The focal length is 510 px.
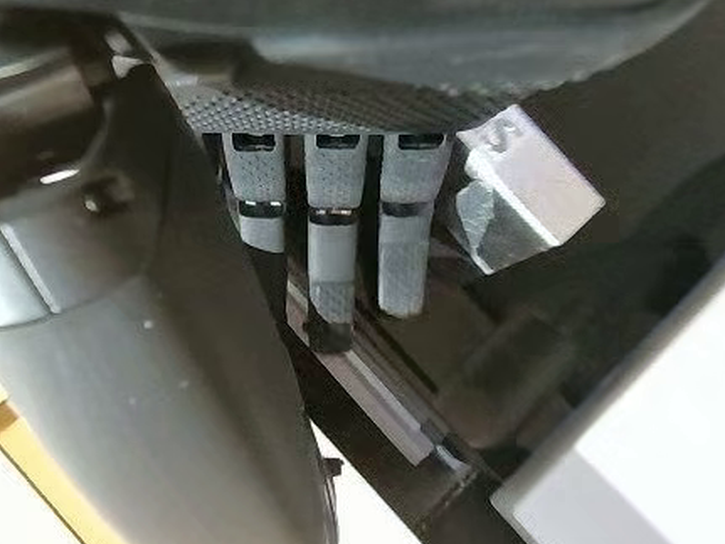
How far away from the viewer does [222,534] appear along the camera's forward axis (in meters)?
0.080

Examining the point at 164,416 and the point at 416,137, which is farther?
the point at 416,137

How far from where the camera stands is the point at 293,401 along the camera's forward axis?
0.086 metres

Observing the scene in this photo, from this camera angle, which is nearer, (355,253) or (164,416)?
(164,416)

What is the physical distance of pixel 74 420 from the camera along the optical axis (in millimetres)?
67

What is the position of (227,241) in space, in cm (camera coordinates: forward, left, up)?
(7.3, 1.9, 0.4)

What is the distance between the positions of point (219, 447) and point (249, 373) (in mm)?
12

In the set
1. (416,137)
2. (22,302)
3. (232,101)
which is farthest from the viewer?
(416,137)

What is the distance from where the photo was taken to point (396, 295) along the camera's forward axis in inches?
6.56

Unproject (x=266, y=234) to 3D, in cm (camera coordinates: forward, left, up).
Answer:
(15.4, 2.9, 1.1)

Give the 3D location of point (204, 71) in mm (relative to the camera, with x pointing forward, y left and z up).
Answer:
(64, 19, 24)

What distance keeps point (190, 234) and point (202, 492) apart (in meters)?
0.041

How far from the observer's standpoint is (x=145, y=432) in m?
0.067

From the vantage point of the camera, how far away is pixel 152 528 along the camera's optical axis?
77mm

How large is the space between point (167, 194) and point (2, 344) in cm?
2.9

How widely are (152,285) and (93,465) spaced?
3.4 centimetres

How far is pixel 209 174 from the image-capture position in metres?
0.070

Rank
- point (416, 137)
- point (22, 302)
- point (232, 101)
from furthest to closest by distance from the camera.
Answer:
point (416, 137), point (232, 101), point (22, 302)

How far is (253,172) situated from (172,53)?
0.277ft

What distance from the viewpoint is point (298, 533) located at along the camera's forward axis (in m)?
0.089

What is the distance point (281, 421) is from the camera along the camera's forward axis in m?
0.083

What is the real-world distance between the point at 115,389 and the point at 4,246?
23 mm

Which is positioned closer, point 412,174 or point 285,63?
point 285,63
